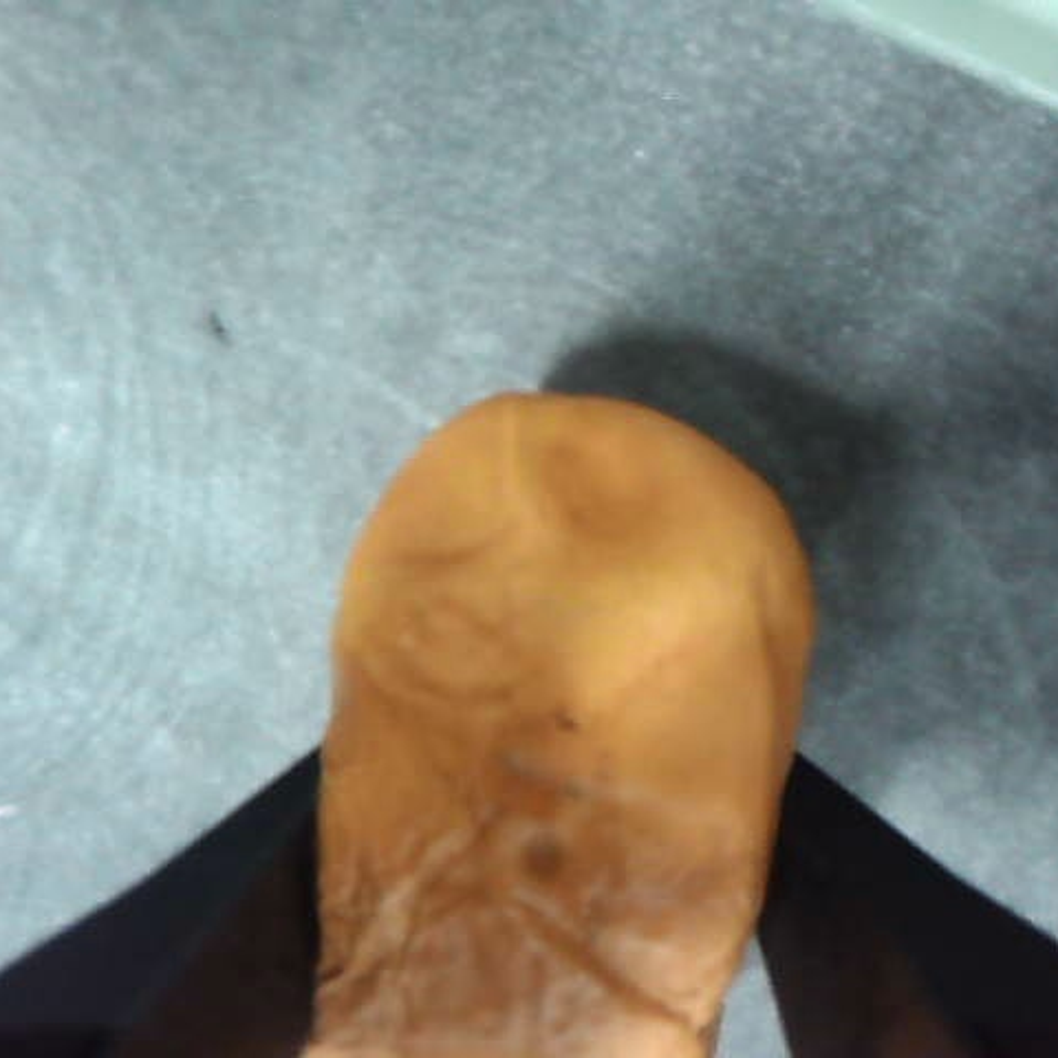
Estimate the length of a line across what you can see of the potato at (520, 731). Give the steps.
Real size ≈ 4.4 cm
Endpoints: (331, 717), (793, 753)
Size in pixels = √((793 − 331)² + (753 − 717)²) = 463 px
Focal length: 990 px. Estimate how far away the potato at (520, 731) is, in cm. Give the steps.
Depth = focal length × real size ÷ size in pixels = 990 × 4.4 ÷ 463 = 9.4 cm
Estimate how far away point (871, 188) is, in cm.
11.3
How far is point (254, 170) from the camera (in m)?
0.133
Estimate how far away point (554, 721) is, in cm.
8.9
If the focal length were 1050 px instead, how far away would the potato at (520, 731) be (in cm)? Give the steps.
Depth = focal length × real size ÷ size in pixels = 1050 × 4.4 ÷ 463 = 10.0 cm
